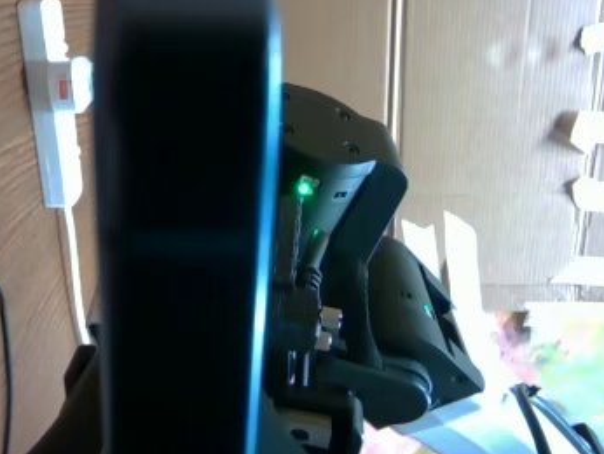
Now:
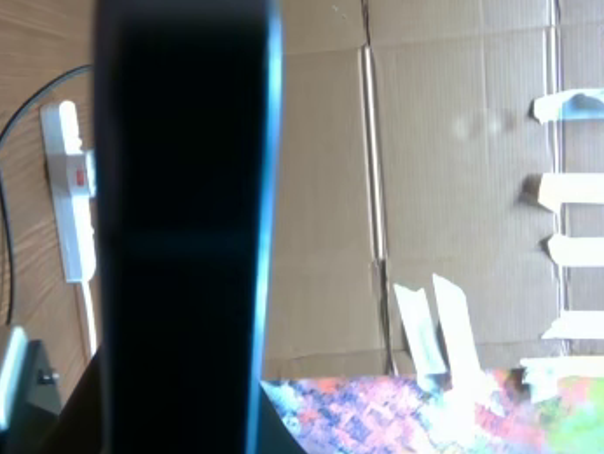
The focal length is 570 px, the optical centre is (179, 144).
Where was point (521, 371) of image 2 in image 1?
[523, 313]
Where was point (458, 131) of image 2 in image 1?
[492, 58]
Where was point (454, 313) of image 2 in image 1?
[462, 252]
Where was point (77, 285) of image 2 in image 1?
[59, 211]
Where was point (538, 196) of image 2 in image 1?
[570, 135]
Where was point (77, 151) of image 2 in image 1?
[62, 57]
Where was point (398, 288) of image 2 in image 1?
[406, 224]
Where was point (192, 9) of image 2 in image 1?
on the gripper
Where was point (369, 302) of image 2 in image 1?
hidden
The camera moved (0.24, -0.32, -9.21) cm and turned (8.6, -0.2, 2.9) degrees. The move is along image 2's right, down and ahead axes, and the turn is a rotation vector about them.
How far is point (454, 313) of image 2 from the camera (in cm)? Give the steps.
Same point in image 1: (462, 252)
Lens distortion: small
Corrected for the turn = (462, 252) rotated by (-8.6, 0.2, -2.9) degrees = (483, 329)
Shift in x = 483 − 454 = 29 px
Pixels from centre = 483 − 179 = 304 px
Depth = (focal length × move right − pixels from centre × move ahead) / shift = (570 × 0.24 − 304 × (-9.21)) / 29 = (136.8 − (-2799.84)) / 29 = 2936.64 / 29 = 101.3 cm
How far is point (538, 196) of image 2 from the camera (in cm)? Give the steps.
Same point in image 1: (570, 135)
Lens distortion: small
Corrected for the turn = (570, 135) rotated by (-8.6, 0.2, -2.9) degrees = (577, 201)
Shift in x = 577 − 538 = 39 px
Pixels from centre = 577 − 179 = 398 px
Depth = (focal length × move right − pixels from centre × move ahead) / shift = (570 × 0.24 − 398 × (-9.21)) / 39 = (136.8 − (-3665.58)) / 39 = 3802.38 / 39 = 97.5 cm
